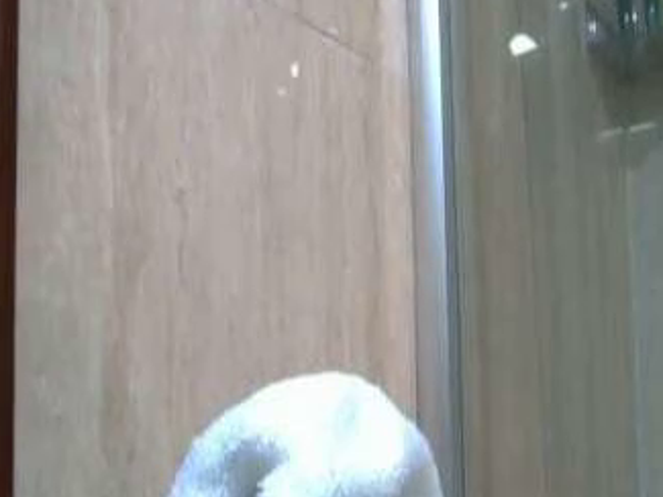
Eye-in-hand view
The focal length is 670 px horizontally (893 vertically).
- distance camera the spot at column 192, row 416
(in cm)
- The spot at column 192, row 416 is at a depth of 52.0 cm.
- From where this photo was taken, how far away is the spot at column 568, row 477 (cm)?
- Measured from the camera, the spot at column 568, row 477 is 68.0 cm away.
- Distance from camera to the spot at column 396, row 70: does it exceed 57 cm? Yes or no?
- yes
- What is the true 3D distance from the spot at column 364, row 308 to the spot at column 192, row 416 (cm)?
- From the spot at column 364, row 308 to the spot at column 192, row 416 it is 24.2 cm.
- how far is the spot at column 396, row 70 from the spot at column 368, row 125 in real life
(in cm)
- The segment joining the spot at column 368, row 125 and the spot at column 396, row 70 has a length of 8.5 cm.
